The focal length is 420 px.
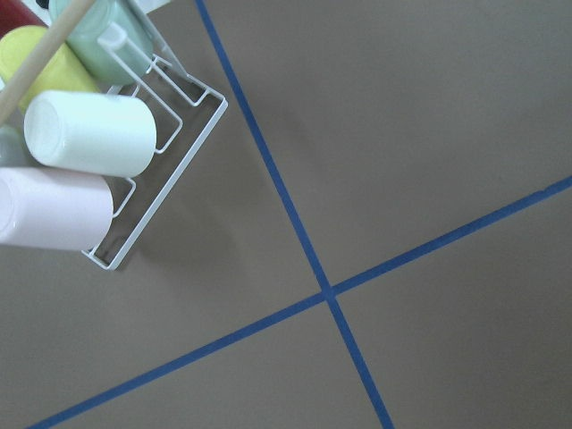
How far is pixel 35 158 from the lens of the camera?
32.8 cm

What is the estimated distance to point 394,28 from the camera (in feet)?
1.52

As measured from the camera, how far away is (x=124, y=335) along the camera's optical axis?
1.439 ft

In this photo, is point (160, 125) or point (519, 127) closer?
point (519, 127)

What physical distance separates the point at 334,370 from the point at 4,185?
1.056ft

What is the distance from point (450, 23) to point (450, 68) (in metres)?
0.05

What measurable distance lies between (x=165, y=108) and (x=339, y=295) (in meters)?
0.29

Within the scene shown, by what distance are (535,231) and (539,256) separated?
24 mm

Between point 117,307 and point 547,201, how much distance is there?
451 millimetres

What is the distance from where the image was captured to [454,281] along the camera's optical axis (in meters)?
0.40

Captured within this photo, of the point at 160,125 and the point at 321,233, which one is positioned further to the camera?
the point at 160,125

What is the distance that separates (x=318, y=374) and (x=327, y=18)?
0.39m

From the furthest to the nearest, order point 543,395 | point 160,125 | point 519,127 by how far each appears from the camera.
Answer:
point 160,125 > point 519,127 > point 543,395

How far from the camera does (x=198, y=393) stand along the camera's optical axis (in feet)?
1.36

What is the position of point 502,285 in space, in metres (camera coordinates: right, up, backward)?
(0.205, -0.065, -0.395)

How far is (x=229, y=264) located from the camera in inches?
17.21

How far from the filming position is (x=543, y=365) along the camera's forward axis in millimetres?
376

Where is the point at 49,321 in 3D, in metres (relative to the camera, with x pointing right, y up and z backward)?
(-0.259, -0.114, -0.454)

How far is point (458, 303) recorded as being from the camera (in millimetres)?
397

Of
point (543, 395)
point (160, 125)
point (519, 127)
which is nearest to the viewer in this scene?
point (543, 395)

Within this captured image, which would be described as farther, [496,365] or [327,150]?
[327,150]

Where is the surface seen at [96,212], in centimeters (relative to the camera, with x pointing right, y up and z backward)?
(-16.4, 0.4, -35.8)

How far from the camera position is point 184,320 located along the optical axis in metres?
0.43
